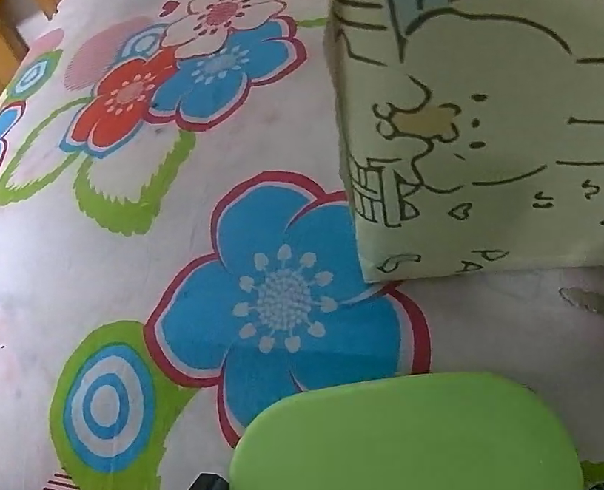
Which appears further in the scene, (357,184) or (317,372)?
(317,372)

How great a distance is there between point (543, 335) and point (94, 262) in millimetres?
152

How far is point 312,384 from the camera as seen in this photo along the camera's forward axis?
118 millimetres

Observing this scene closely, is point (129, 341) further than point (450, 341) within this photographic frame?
Yes

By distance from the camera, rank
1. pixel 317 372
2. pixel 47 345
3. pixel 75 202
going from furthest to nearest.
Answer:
pixel 75 202
pixel 47 345
pixel 317 372

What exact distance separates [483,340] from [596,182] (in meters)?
0.056

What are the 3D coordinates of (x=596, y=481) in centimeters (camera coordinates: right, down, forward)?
(7.6, 5.9, 8.8)

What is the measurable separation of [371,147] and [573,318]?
0.081 meters

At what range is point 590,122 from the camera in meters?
0.063

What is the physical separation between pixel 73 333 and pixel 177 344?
45 mm

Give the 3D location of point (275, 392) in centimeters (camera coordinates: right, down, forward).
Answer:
(-0.8, 3.9, 11.9)

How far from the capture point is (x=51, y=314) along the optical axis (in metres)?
0.151

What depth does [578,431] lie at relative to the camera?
96 millimetres

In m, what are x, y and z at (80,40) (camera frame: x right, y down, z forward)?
(-0.155, -0.146, 0.262)

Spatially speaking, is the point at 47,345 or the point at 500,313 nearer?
the point at 500,313

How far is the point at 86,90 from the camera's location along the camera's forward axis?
22.1cm

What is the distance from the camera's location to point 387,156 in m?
0.079

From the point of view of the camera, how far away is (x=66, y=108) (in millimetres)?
218

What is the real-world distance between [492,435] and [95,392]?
119 millimetres

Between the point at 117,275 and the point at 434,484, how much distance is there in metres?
0.122

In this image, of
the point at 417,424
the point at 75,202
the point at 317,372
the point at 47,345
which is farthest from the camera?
the point at 75,202

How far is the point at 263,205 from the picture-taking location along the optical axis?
150 mm

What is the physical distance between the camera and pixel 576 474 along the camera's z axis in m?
0.084
